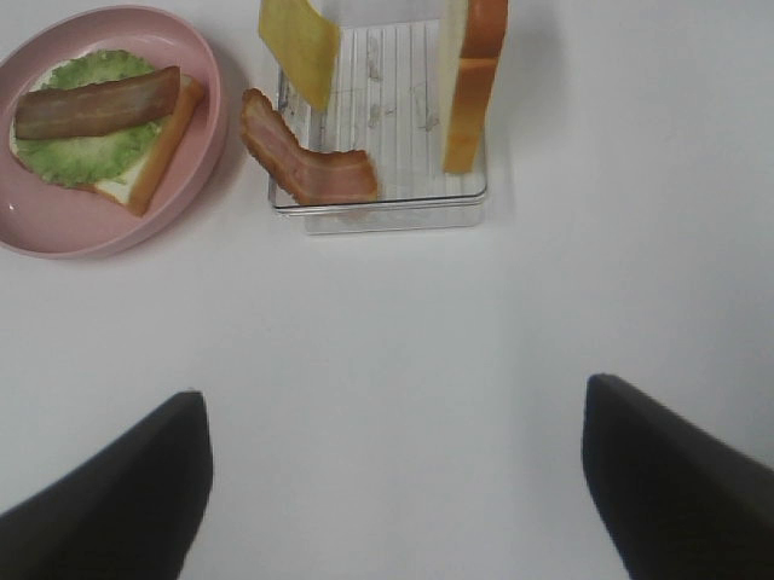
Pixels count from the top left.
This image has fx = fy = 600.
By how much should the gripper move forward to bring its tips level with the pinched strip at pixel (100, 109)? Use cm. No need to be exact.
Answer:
35 centimeters.
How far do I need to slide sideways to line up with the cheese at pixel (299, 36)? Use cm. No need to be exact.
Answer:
Left 5 centimeters.
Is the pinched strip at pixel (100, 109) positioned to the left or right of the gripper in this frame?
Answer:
Left.
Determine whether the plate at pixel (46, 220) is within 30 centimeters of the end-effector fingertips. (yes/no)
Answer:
No.
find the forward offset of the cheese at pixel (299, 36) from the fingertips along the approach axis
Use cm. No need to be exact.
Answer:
34 centimeters.
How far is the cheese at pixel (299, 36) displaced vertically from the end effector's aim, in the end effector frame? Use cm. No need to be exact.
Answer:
Up 7 centimeters.
